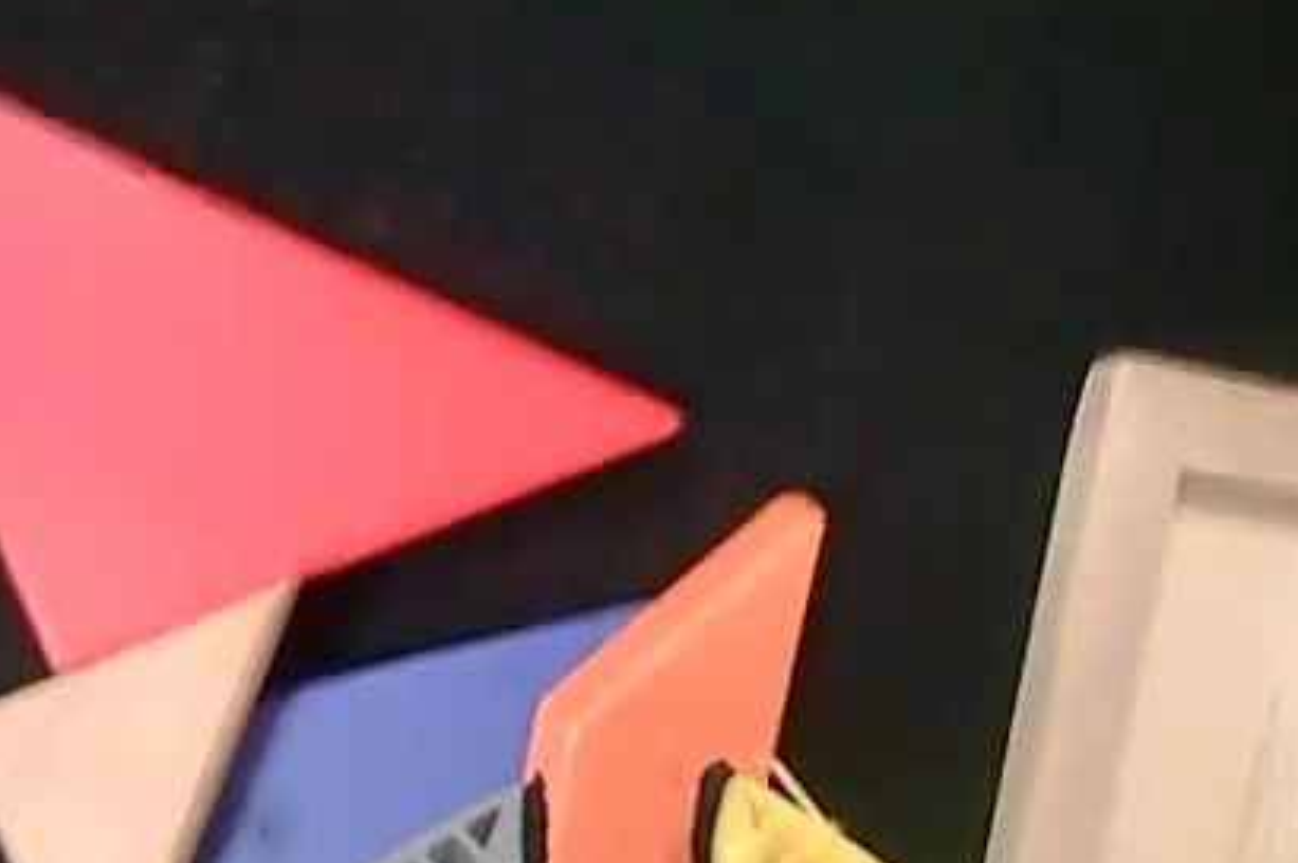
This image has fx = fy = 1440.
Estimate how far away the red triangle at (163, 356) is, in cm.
14.0
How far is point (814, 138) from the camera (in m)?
0.151
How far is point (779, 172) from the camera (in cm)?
15.1
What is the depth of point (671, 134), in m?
0.150
